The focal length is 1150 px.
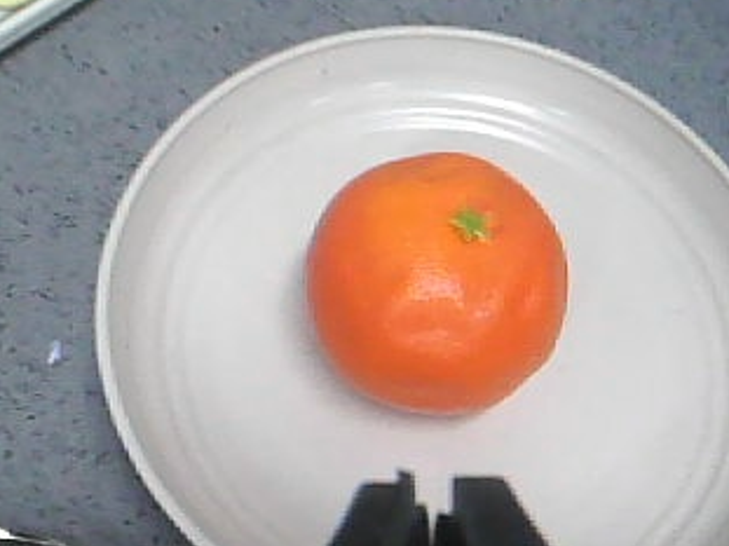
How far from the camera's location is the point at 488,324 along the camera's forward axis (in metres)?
0.290

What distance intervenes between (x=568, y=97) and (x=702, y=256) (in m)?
0.068

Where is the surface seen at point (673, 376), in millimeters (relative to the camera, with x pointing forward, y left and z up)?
(341, -93, -31)

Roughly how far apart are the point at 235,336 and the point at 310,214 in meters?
0.049

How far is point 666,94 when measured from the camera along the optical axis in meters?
0.405

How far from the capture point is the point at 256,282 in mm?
347

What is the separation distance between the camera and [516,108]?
380mm

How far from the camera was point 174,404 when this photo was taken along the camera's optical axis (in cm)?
31.6

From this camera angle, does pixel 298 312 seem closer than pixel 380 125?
Yes

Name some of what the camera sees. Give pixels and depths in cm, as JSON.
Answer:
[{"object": "plate", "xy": [221, 413], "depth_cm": 32.2}, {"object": "orange", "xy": [434, 282], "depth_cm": 28.9}]

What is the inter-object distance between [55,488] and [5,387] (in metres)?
0.033

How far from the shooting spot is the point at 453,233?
0.293 m

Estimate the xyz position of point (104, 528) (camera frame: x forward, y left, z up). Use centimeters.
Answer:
(30.5, 6.8, -6.7)

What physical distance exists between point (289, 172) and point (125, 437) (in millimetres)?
109

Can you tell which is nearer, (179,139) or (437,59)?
(179,139)

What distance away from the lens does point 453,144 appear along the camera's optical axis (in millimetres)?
379

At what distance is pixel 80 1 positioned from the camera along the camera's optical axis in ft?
1.300

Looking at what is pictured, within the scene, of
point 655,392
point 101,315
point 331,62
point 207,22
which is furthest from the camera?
point 207,22
